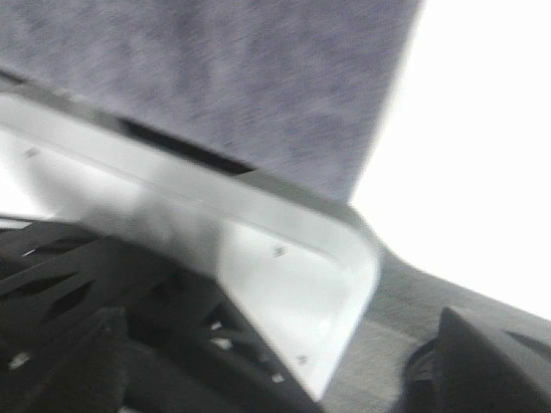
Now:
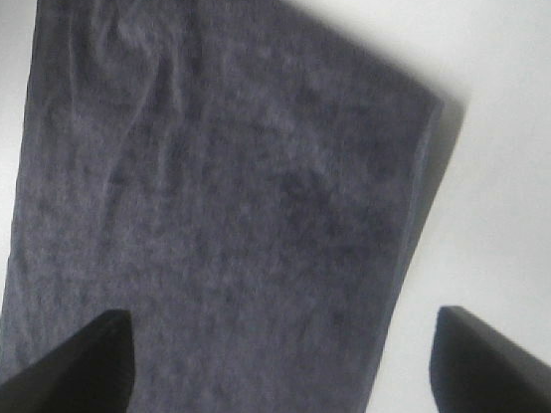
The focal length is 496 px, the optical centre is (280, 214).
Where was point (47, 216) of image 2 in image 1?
out of view
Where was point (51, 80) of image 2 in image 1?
out of view
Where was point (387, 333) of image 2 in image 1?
out of view
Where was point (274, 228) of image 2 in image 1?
out of view
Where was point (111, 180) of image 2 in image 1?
out of view
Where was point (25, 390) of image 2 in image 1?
on the gripper
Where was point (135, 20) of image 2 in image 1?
out of view
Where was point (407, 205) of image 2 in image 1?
out of view
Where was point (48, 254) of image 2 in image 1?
out of view
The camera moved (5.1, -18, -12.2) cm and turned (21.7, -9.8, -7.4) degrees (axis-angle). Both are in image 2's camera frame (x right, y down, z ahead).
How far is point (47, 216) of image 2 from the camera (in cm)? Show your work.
Same point in image 1: out of view, so can't triangulate
Depth ≈ 41.7 cm
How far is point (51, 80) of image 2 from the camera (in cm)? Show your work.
Same point in image 1: out of view, so can't triangulate
Depth ≈ 38.8 cm
